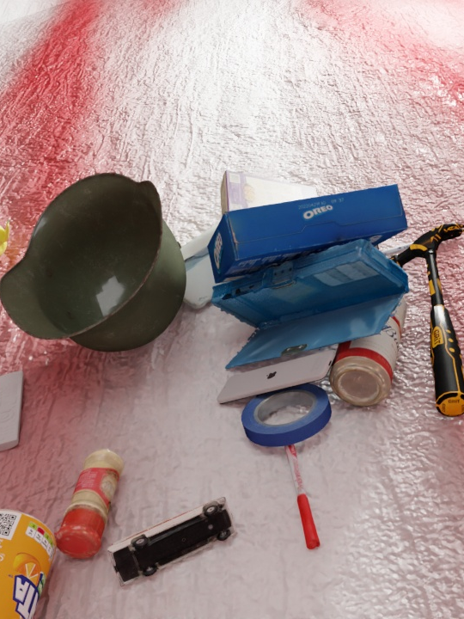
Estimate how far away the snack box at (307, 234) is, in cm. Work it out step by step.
Edge pixels: (208, 250), (402, 203)
True span ≈ 23.9 cm
Span in pixels = sqrt((402 - 208)^2 + (250 - 203)^2) = 200 px
Focal length ≈ 790 px
Depth = focal length * true span / span in pixels = 790 * 23.9 / 200 = 94.4 cm
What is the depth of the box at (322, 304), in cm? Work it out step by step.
Edge pixels: (225, 311), (401, 268)
True span ≈ 20.3 cm
Span in pixels = sqrt((401 - 225)^2 + (311 - 268)^2) = 181 px
Depth = focal length * true span / span in pixels = 790 * 20.3 / 181 = 88.6 cm
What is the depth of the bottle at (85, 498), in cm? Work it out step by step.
Edge pixels: (114, 451), (71, 557)
True span ≈ 10.9 cm
Span in pixels = sqrt((114 - 71)^2 + (557 - 451)^2) = 114 px
Depth = focal length * true span / span in pixels = 790 * 10.9 / 114 = 75.5 cm
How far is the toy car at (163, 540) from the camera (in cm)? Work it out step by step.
Edge pixels: (114, 567), (230, 516)
True span ≈ 11.5 cm
Span in pixels = sqrt((230 - 114)^2 + (567 - 516)^2) = 127 px
Depth = focal length * true span / span in pixels = 790 * 11.5 / 127 = 71.5 cm
